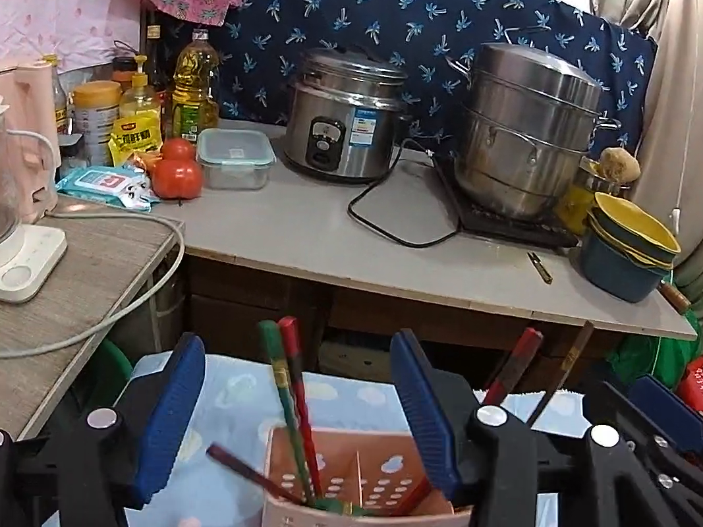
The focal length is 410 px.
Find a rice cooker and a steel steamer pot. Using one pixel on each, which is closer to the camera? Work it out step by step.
Rice cooker: at (347, 108), depth ~ 75.2 cm
Steel steamer pot: at (534, 117), depth ~ 61.0 cm
Compare the depths: 61.0 < 75.2
Closer to the camera: steel steamer pot
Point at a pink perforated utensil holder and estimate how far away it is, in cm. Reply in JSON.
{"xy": [365, 468], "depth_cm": 25.9}
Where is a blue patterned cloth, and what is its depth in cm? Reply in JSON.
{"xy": [410, 13], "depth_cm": 87.7}
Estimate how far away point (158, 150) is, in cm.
75.6
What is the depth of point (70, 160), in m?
0.678
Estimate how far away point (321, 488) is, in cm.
27.1
